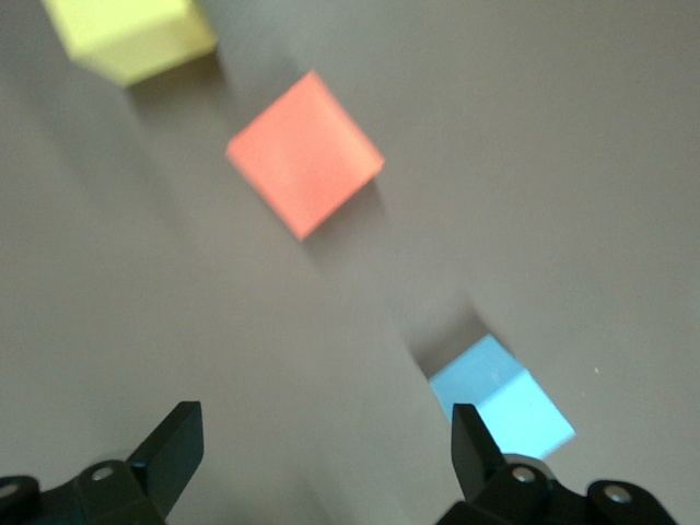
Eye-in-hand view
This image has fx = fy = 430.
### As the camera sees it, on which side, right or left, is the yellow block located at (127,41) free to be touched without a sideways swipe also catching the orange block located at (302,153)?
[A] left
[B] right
[A] left

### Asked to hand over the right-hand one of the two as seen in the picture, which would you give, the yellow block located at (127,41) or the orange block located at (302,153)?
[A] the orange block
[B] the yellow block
[A] the orange block

